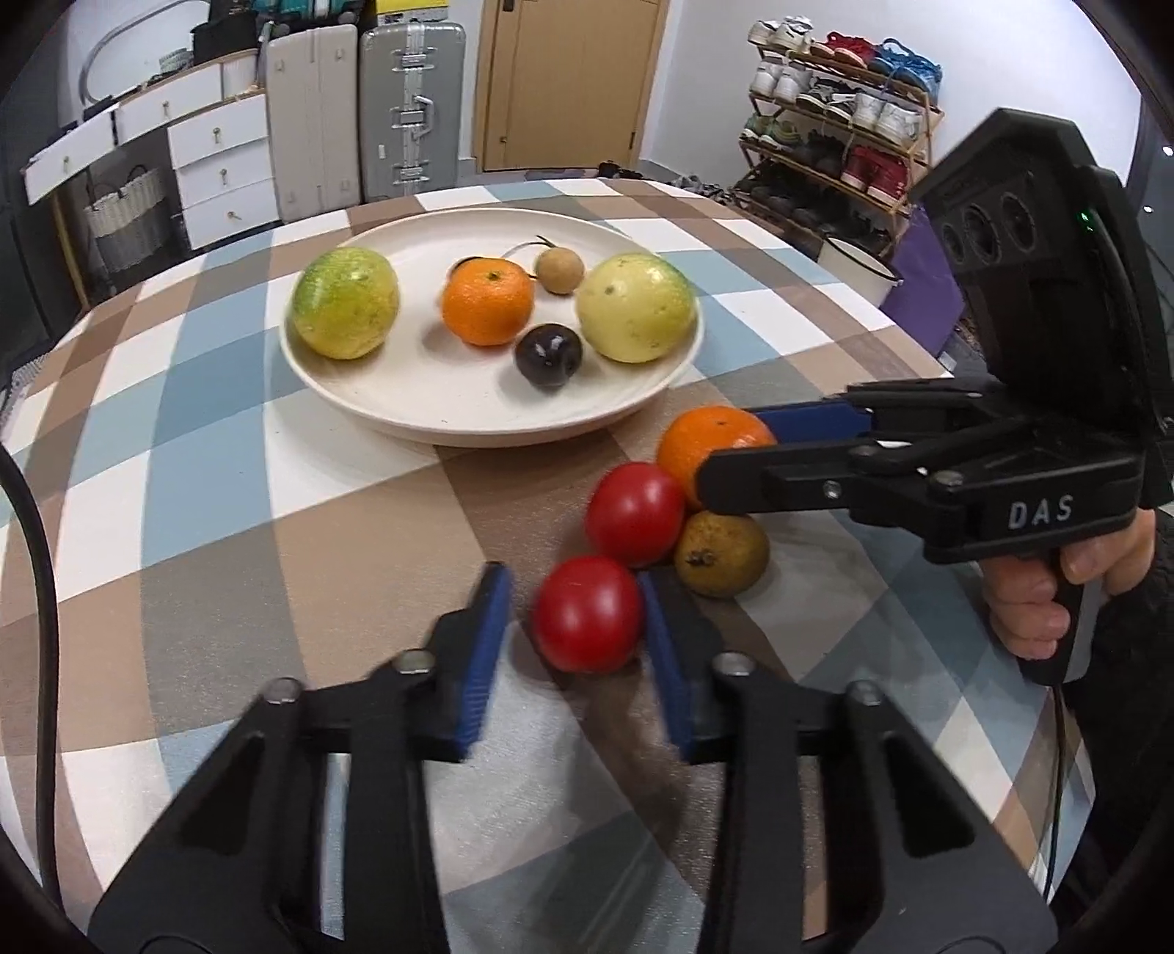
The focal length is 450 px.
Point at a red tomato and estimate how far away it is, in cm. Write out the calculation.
Position in the image: (588, 607)
Endpoints: (532, 614), (643, 614)
Span in the image = 643 - 532 = 111 px
Actual span ≈ 2.8 cm
Depth = focal length * actual span / span in the image = 450 * 2.8 / 111 = 11.4 cm
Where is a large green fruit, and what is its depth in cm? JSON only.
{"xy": [344, 310], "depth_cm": 15.0}
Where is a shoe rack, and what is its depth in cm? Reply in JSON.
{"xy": [886, 147], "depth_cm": 85.3}
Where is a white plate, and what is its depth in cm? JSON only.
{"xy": [438, 389], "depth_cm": 17.8}
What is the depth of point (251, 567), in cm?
12.0
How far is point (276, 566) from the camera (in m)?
0.122
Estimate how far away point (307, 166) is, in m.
1.060
